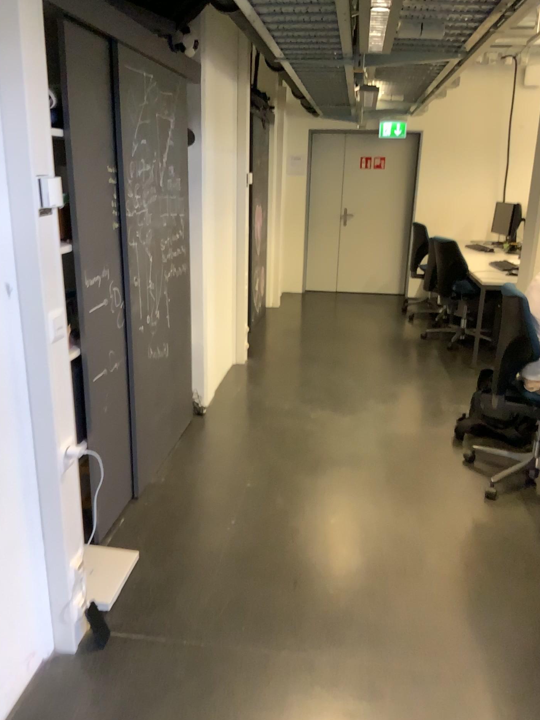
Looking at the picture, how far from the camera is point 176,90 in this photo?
3.18 metres

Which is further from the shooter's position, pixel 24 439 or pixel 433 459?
pixel 433 459

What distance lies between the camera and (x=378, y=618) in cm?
224

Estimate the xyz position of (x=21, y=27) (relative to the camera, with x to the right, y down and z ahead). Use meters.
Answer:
(-0.63, -0.84, 1.54)

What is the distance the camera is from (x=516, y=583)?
244 centimetres

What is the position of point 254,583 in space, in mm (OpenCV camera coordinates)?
(-60, 868, 2400)

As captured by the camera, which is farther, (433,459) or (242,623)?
(433,459)

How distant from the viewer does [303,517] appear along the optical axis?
287 centimetres

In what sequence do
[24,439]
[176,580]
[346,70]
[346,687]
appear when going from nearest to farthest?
[24,439] → [346,687] → [176,580] → [346,70]

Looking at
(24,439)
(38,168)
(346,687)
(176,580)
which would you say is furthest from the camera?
(176,580)

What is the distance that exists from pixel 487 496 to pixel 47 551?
2122 millimetres

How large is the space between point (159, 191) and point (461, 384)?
285cm

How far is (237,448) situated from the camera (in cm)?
355

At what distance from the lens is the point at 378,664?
2.03m

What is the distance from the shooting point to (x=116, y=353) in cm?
264

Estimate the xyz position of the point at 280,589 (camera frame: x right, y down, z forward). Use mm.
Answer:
(40, 880, 2372)

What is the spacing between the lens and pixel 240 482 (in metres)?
3.16

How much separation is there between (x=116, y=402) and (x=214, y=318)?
173cm

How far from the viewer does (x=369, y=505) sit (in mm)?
2978

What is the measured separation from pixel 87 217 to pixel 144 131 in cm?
68

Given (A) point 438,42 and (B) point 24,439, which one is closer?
(B) point 24,439

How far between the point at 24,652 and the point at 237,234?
3.62m

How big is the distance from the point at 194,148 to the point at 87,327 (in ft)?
5.50
